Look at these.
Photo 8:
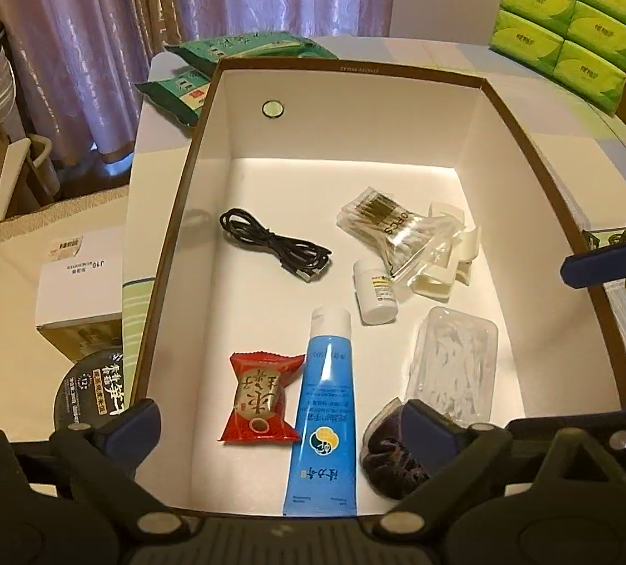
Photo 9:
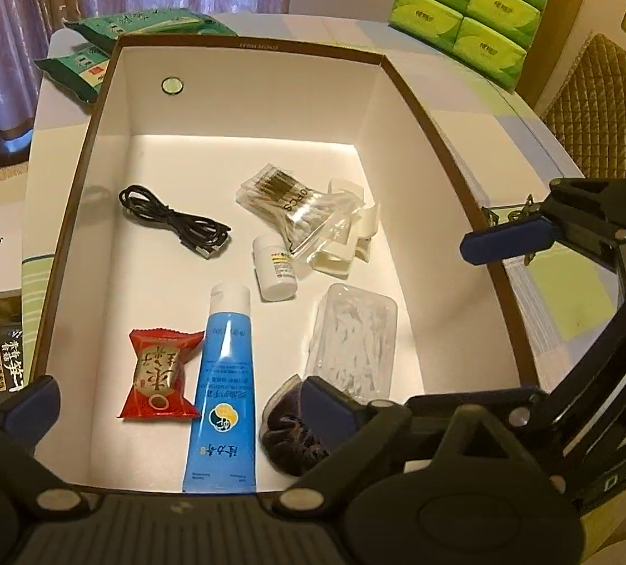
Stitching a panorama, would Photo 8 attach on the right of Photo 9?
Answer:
no
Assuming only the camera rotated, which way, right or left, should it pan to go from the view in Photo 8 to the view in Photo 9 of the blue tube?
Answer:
right
